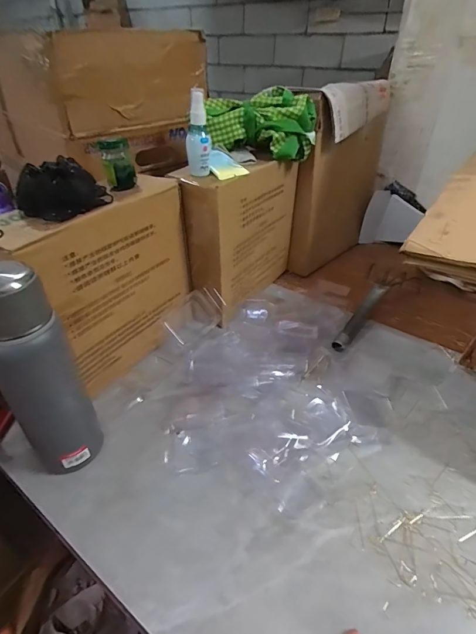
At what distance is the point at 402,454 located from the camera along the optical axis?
49.9cm

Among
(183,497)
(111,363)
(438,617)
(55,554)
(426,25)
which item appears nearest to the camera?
(438,617)

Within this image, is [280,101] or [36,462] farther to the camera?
[280,101]

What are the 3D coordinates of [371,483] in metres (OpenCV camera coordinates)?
(0.170, 0.210, 0.467)

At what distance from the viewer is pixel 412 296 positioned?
815mm

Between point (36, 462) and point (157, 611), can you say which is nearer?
point (157, 611)

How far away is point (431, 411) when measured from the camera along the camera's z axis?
56.0 centimetres

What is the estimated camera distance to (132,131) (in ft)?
2.226

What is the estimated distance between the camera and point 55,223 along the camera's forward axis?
0.452m

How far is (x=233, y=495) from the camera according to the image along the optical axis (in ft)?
1.506

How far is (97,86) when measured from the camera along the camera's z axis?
0.641 metres

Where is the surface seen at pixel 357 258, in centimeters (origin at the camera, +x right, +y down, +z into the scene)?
(32.3, -16.0, 100.0)

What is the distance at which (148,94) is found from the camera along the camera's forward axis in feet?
2.342

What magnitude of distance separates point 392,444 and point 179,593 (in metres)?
0.322

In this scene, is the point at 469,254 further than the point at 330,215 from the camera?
No

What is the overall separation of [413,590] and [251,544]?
170mm

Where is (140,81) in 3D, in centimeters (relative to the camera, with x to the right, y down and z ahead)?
(-18.3, -44.2, 69.1)

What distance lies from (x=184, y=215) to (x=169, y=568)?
1.632 ft

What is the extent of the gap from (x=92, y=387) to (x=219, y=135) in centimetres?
49.1

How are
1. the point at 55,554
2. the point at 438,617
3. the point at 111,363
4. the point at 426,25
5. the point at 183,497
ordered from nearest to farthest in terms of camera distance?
the point at 438,617 → the point at 183,497 → the point at 111,363 → the point at 55,554 → the point at 426,25

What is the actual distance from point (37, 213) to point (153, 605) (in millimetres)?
481

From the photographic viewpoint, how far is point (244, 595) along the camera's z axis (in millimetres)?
375

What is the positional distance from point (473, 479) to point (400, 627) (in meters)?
0.208
